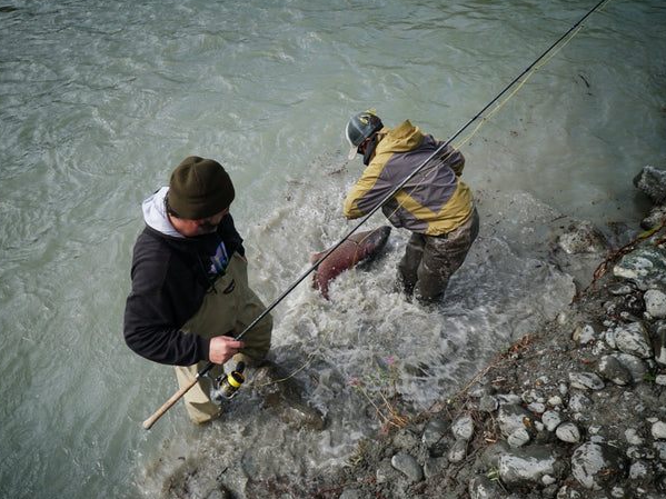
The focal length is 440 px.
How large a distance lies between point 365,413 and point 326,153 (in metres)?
4.79

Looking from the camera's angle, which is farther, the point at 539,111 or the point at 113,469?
the point at 539,111

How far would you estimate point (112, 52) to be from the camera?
10.2m

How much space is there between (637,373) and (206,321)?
3.36 metres

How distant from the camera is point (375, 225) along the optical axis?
6624mm

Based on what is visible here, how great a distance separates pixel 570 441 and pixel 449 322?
2045 millimetres

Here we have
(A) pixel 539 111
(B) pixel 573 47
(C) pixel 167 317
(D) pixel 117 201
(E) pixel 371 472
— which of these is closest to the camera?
(C) pixel 167 317

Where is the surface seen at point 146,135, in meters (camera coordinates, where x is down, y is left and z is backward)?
(-2.14, 3.51, -8.08)

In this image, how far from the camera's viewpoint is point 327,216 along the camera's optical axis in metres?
6.67

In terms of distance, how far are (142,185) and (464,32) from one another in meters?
8.04

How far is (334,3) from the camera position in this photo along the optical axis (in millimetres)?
12070

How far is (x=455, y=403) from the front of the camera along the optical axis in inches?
152

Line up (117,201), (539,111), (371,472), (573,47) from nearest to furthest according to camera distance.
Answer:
(371,472) → (117,201) → (539,111) → (573,47)

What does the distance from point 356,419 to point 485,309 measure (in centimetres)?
204

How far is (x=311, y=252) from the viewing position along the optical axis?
6243 millimetres

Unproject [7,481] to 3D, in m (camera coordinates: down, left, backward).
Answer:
(2.24, 3.14, -4.01)

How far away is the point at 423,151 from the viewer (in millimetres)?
4304

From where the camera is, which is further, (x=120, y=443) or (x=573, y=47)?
(x=573, y=47)

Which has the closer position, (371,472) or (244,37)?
(371,472)

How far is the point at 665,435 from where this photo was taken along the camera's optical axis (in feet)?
9.79

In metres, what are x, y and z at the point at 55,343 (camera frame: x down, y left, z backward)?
(1.14, 3.36, -5.10)

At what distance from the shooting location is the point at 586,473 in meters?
2.91

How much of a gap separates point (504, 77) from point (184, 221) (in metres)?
8.28
